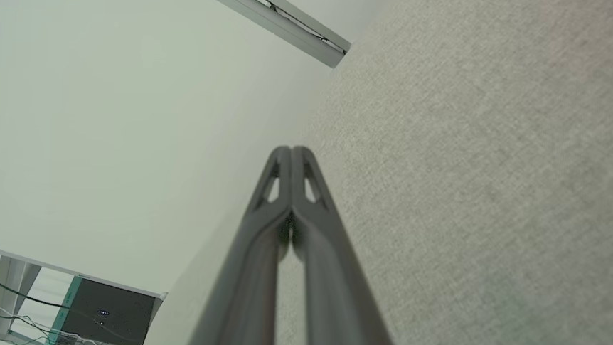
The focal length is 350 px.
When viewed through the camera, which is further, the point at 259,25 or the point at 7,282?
the point at 7,282

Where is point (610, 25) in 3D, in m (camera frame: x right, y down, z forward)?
(0.131, -0.063, 0.144)

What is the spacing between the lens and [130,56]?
25.62 inches

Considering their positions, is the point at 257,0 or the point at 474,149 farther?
the point at 257,0

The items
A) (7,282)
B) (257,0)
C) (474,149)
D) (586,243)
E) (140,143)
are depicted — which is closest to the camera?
(586,243)

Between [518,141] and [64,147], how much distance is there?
2.920ft

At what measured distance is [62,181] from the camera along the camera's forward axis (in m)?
0.828

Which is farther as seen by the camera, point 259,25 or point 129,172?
point 129,172

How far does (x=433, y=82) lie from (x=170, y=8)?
0.559 meters

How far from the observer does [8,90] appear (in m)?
0.670

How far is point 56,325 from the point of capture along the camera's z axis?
5.327 ft

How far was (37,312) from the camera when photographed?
1.585 metres

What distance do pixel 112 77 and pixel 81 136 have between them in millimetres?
179

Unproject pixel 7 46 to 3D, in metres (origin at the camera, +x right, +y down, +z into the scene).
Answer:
(-0.575, -0.240, 0.615)

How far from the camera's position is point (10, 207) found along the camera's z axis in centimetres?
86.7

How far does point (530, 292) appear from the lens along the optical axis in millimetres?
138

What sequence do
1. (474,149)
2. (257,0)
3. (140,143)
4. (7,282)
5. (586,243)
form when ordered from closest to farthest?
1. (586,243)
2. (474,149)
3. (257,0)
4. (140,143)
5. (7,282)

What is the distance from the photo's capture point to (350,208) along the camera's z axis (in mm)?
246

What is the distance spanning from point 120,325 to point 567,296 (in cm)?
203.4

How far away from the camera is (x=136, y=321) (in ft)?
5.840

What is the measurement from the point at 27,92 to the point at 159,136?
0.276 metres

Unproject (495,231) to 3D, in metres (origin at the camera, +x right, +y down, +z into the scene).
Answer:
(0.082, 0.025, 0.157)

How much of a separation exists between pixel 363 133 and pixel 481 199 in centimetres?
11.9
